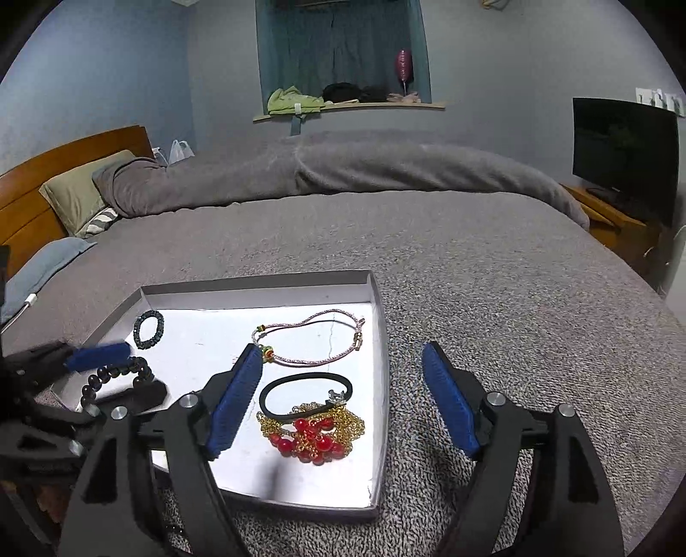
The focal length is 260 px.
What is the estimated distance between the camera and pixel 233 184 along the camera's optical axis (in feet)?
2.334

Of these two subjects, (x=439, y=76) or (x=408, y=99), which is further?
(x=408, y=99)

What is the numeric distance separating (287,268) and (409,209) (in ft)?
0.918

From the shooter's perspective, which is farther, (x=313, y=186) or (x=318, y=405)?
(x=313, y=186)

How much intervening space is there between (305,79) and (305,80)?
2.2 cm

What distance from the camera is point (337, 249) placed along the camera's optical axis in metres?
0.366

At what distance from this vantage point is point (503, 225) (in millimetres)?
384

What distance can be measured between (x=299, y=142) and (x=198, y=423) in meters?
1.209

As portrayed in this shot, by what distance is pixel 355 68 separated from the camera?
2.042 m

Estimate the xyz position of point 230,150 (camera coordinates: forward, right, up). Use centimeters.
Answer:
(115.4, -55.9, 66.5)

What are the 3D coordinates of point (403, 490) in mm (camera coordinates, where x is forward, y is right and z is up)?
(102, 33, -110)

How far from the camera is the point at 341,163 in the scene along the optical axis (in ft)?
2.086

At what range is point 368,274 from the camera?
234 mm

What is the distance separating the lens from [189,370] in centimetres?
19.4

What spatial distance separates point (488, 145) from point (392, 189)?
6.283ft

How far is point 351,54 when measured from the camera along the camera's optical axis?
1.949 m

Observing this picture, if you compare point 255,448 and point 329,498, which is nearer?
point 329,498

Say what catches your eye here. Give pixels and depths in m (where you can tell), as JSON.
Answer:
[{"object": "black hair band", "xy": [304, 394]}, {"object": "pink cord necklace", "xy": [313, 338]}, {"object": "grey bedspread", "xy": [471, 265], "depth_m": 0.288}, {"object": "television", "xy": [624, 154]}, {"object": "shallow white box", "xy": [377, 342]}]
